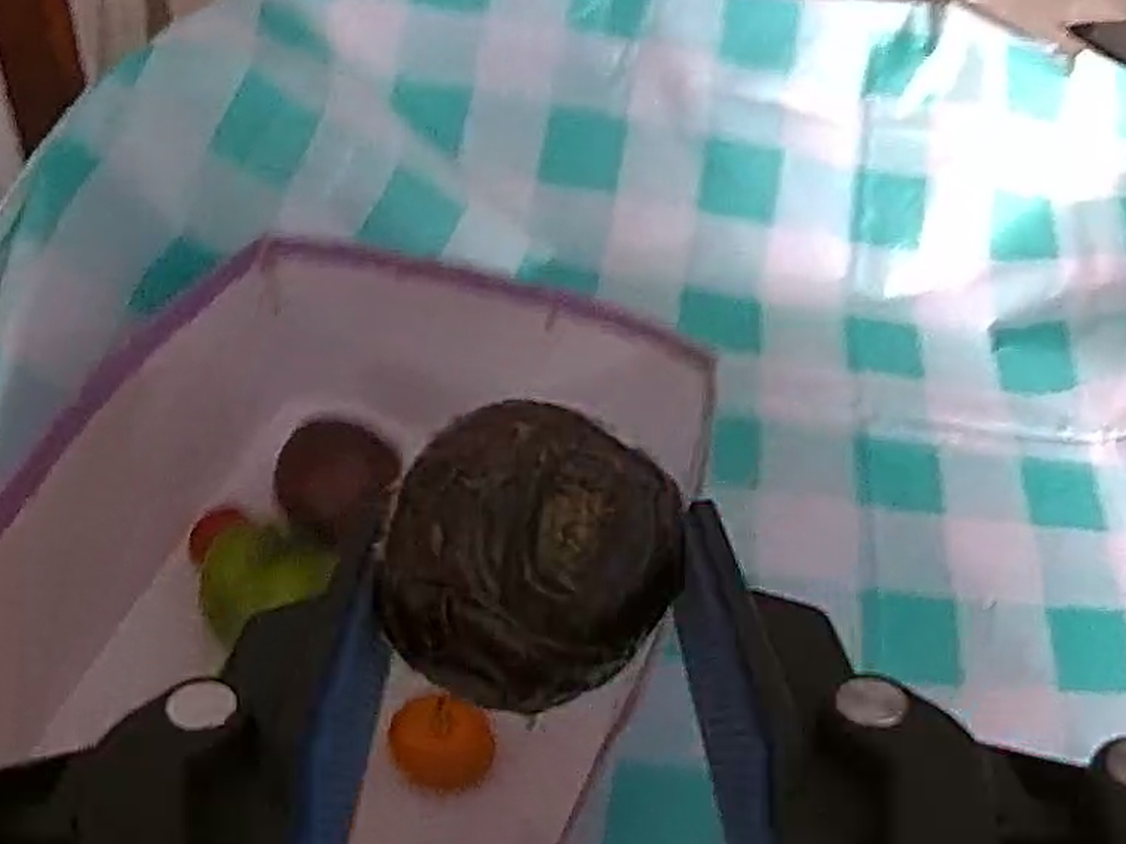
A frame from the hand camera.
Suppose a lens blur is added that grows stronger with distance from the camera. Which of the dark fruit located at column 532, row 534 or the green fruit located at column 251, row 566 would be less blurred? the dark fruit
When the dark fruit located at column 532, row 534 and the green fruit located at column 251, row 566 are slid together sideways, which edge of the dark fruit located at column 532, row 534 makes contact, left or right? left
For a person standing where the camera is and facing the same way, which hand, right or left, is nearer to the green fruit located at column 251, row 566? left
